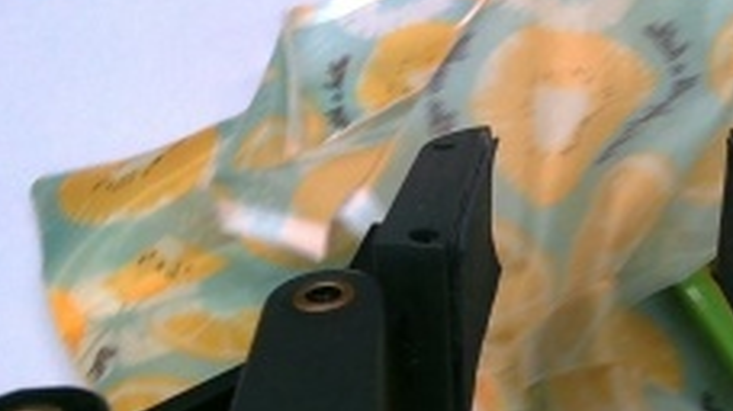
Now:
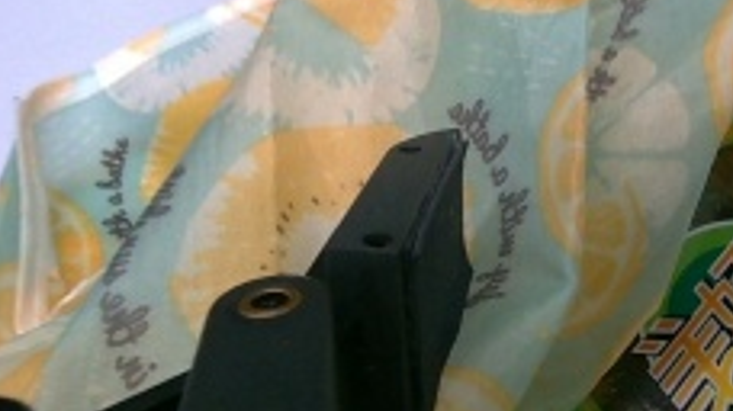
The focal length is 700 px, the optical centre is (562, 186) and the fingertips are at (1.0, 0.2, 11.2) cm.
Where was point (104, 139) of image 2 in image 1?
[332, 54]
